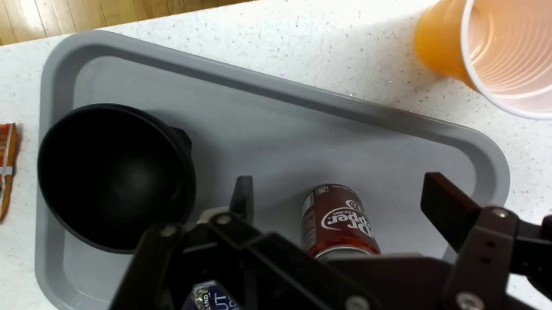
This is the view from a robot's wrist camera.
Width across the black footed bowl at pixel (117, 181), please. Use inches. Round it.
5 in
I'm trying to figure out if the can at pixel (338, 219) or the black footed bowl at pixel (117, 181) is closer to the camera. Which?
The can
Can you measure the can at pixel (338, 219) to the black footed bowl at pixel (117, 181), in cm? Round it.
20 cm
